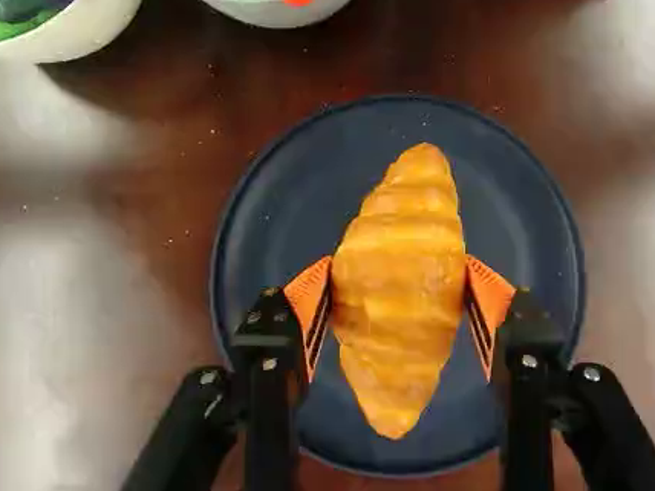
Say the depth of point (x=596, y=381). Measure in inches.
4
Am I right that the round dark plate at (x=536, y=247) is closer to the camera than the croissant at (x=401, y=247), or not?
No.
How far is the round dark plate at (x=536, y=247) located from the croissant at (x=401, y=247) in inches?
5
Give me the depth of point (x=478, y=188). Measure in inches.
10
